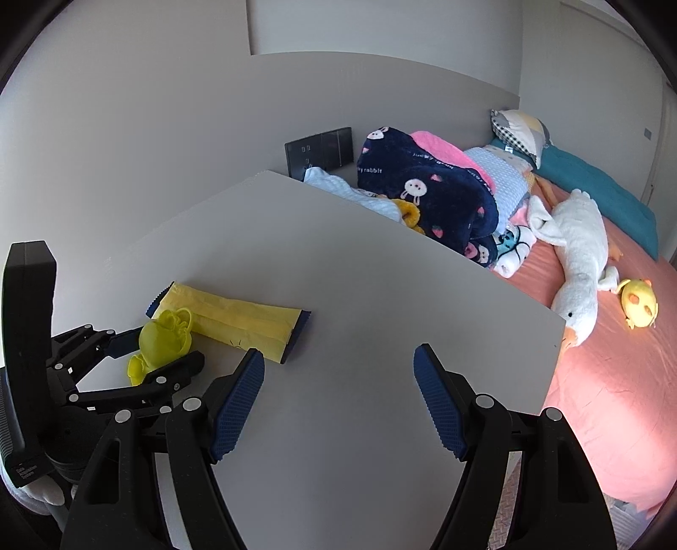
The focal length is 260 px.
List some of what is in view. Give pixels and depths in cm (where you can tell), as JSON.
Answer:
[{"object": "toy", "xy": [163, 339], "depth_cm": 15.1}, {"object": "wrapper", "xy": [237, 322], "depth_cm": 18.5}, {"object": "white plush goose", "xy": [580, 254]}, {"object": "folded navy rabbit-print blanket", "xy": [427, 191], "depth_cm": 40.8}, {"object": "small yellow plush", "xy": [639, 301]}, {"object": "pink sheet", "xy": [593, 381]}]

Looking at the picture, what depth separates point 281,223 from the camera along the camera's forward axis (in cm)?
29.7

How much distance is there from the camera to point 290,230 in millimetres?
286

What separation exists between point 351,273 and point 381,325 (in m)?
0.060

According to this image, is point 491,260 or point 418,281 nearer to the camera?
point 418,281

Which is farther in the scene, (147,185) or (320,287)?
(147,185)

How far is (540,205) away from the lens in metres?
0.653

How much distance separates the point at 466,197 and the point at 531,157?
1.304m

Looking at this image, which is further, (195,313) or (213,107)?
(213,107)

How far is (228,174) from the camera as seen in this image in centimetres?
37.8

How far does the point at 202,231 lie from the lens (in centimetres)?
30.0

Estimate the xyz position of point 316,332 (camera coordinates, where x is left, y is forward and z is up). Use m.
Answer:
(0.017, 0.193, -0.036)

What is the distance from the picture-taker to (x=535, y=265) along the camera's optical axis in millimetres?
606

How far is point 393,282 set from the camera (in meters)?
0.224

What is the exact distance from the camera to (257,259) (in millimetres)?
254

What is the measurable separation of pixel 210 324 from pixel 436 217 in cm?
36.9

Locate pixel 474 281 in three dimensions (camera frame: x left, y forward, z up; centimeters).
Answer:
(-12.7, 22.1, 0.3)

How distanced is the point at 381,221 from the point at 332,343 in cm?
16.4
